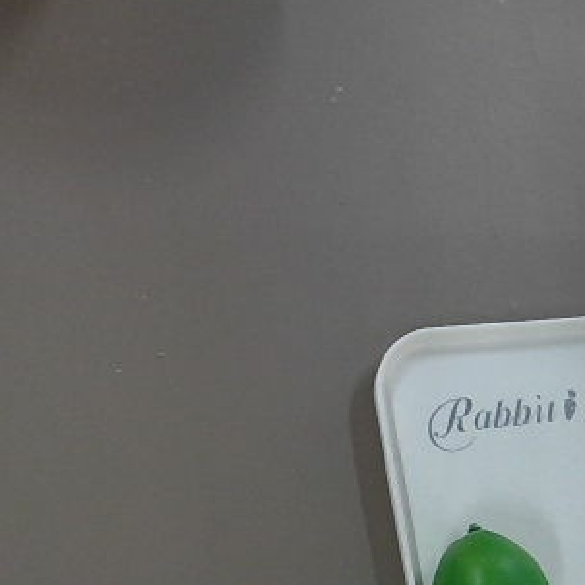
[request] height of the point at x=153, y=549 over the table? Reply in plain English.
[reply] It's 0.0 inches up.
